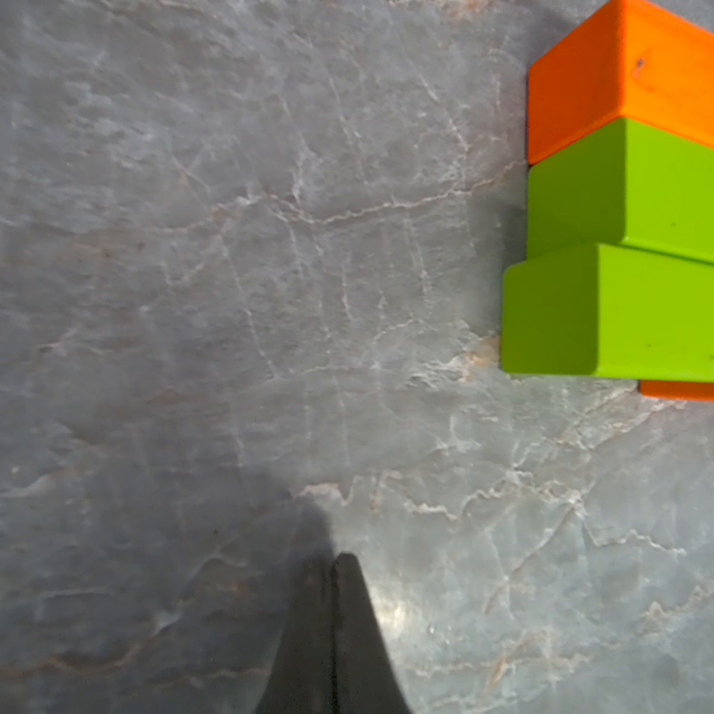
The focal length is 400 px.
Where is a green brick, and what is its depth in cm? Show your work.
Location: (608, 310)
Opposite edges: (624, 377), (630, 249)
Apparent span = √((630 - 624)² + (377 - 249)²) = 128 px
True span ≈ 2.9 cm
Depth = focal length × true span / apparent span = 400 × 2.9 / 128 = 9.1 cm
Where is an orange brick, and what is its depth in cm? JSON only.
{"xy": [641, 65], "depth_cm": 9.9}
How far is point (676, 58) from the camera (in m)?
0.103
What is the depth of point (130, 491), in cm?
8.6
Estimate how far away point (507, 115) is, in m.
0.122
